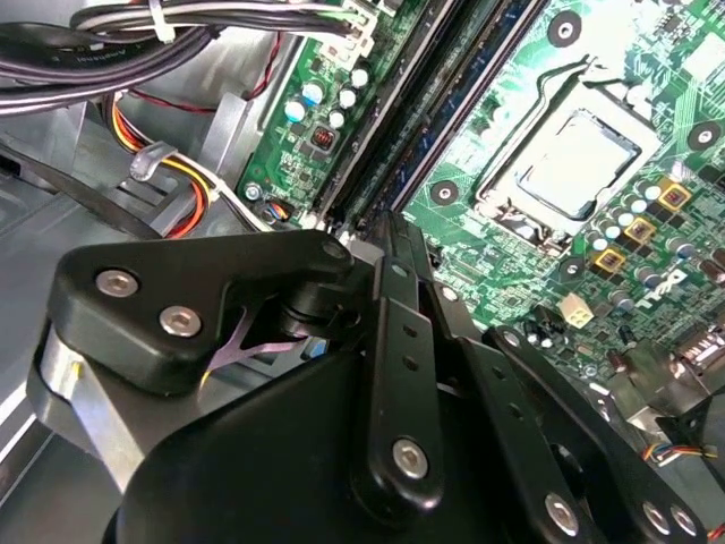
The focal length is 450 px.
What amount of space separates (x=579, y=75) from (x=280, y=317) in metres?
0.145

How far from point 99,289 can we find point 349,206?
0.133 metres

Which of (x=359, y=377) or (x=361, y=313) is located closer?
(x=359, y=377)

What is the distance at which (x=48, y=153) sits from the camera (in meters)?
0.151

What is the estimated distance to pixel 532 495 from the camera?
0.220 feet

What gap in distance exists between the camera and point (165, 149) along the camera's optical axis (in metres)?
0.176

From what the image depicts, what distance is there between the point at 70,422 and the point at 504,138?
17.3 centimetres

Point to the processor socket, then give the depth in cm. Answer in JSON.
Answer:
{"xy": [577, 163], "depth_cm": 18.3}

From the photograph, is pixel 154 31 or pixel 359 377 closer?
pixel 359 377

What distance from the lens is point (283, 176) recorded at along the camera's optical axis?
7.79 inches

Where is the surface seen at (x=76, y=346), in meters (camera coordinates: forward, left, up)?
(0.072, 0.046, -0.013)

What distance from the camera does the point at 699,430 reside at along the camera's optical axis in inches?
7.42

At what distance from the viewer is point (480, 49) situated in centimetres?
15.5

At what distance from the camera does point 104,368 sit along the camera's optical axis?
0.236 feet

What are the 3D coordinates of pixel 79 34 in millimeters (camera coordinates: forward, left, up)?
(115, 73, 61)

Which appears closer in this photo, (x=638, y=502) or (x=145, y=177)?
(x=638, y=502)

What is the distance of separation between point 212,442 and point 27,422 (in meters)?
0.114

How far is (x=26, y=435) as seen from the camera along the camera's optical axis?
14.0 centimetres
